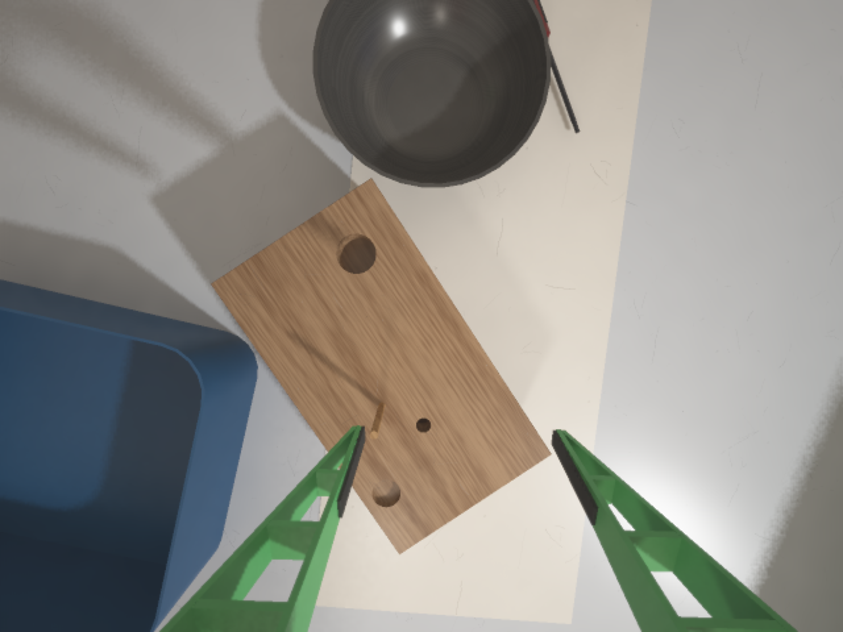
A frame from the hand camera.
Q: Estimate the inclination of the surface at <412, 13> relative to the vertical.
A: 43 degrees
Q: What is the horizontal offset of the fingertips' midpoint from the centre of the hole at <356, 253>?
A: 10 cm
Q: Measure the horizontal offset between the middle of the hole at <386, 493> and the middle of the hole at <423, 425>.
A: 5 cm
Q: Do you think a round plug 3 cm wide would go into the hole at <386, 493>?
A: No
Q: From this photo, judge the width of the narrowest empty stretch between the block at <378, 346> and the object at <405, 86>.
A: 1 cm
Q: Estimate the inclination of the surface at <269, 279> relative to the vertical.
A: 90 degrees
